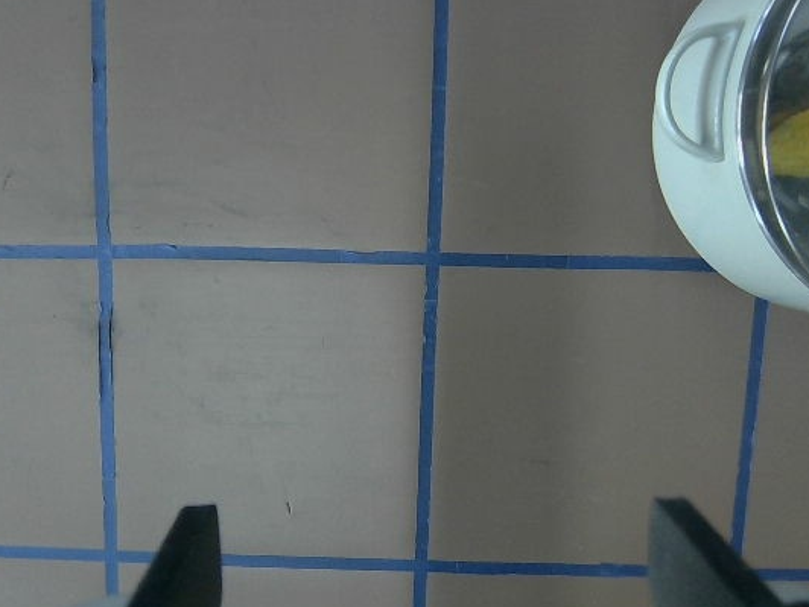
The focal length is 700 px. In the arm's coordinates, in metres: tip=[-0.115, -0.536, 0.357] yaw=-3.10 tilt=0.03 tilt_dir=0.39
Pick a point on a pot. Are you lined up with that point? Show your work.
Pot: pixel (704, 186)
Where the gripper would land: (403, 288)
Offset right in the picture: about 0.174 m
Offset up in the picture: about 0.074 m
Picture right, in the arm's axes = (cos(yaw), sin(yaw)) = (cos(-3.10), sin(-3.10)) = (-0.999, -0.042)
Picture up, in the arm's axes = (-sin(yaw), cos(yaw)) = (0.042, -0.999)
Move = offset right * picture right + offset up * picture up = 0.174 * (-0.999, -0.042) + 0.074 * (0.042, -0.999) = (-0.171, -0.081) m
Goal = tip + move = (-0.115, -0.536) + (-0.171, -0.081) = (-0.286, -0.617) m
Length of the move = sqrt((-0.171)^2 + (-0.081)^2) = 0.189 m
Lined up (within 0.02 m)? 0.189 >= 0.02, so no
